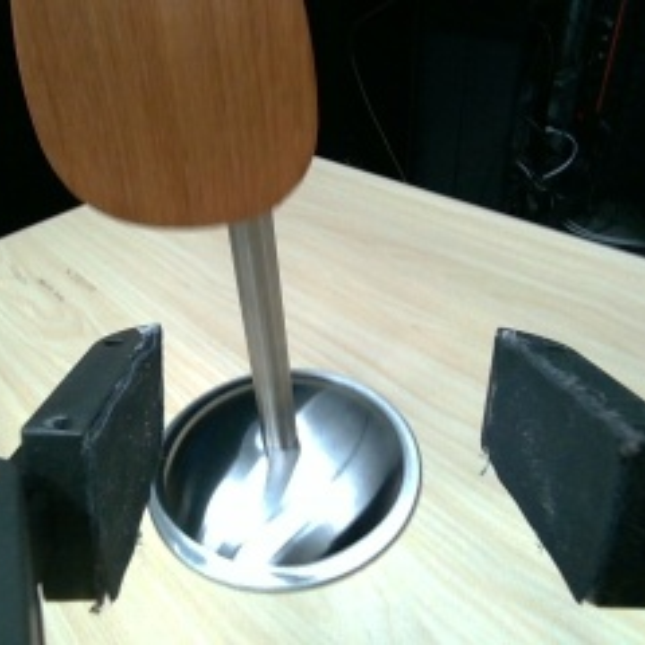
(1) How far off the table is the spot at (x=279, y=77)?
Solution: approx. 21.1 cm
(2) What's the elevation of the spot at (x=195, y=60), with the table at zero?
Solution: approx. 21.8 cm
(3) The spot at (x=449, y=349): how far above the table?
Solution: approx. 0.0 cm
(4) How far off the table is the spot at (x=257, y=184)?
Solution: approx. 18.1 cm
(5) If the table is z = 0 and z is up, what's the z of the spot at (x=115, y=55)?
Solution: approx. 22.1 cm
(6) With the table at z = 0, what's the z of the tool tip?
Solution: approx. 18.2 cm
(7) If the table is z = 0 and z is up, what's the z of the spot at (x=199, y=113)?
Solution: approx. 20.3 cm
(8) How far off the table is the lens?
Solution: approx. 25.6 cm
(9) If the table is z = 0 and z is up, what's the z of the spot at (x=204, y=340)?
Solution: approx. 0.0 cm
